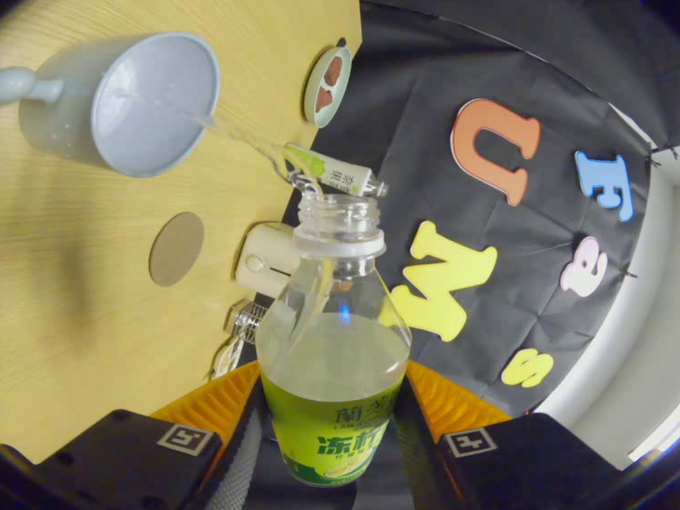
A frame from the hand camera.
How far would I have to move to get from the small dish at (x=328, y=85) to the round brown coaster at (x=177, y=249) in a straight line in meters?
0.535 m

How far is pixel (x=420, y=47) from me, looking through this camera in meters?
0.610 m

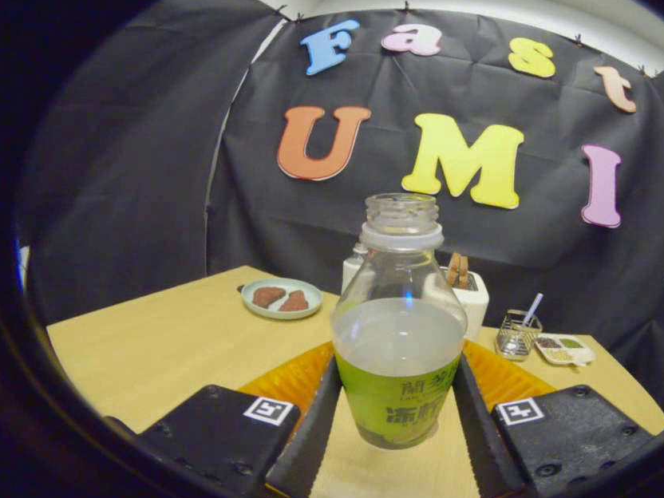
How far would I have to move to get from the green label at (x=389, y=398) to pixel (x=616, y=290) in a straight line in meters?
0.922 m

How far is the green label at (x=389, y=398) from me, looking through this camera in meters?
0.095 m

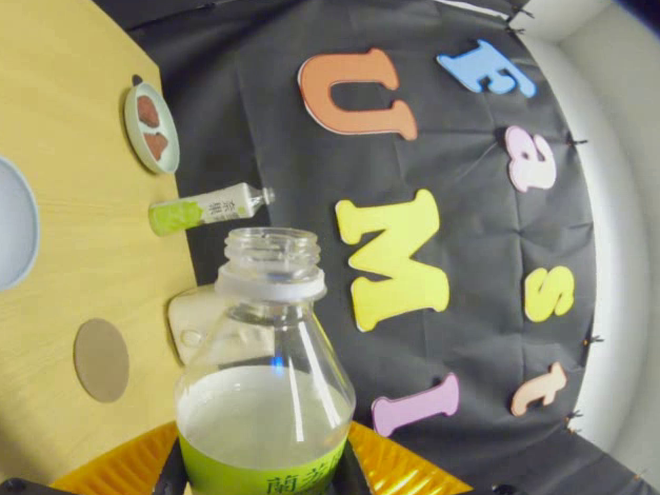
How far would I have to move to get from the coaster at (x=101, y=359) to the bottle at (x=264, y=397) in a straight line in meters?
0.345 m

How far is the bottle at (x=264, y=397) from me, looking through this camera in meters?
0.086 m

